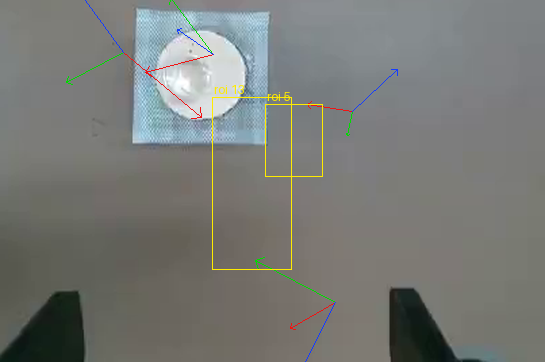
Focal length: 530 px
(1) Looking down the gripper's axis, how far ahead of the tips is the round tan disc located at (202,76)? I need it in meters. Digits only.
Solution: 0.340
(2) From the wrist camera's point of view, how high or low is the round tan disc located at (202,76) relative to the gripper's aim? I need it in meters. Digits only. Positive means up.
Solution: +0.047
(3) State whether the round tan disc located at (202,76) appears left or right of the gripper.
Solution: left
